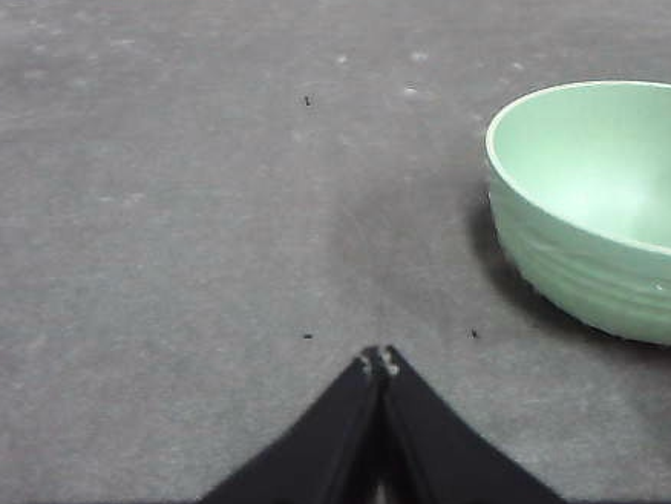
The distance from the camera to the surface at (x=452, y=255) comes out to 36 centimetres.
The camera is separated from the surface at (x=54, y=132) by 48 centimetres.
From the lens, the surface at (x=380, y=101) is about 51 centimetres away.
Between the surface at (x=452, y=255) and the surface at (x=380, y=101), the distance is 19 centimetres.
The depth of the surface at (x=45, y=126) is 48 centimetres.
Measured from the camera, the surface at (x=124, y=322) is 32 centimetres away.
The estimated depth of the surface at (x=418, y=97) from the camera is 51 centimetres.
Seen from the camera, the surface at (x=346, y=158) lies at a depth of 44 centimetres.
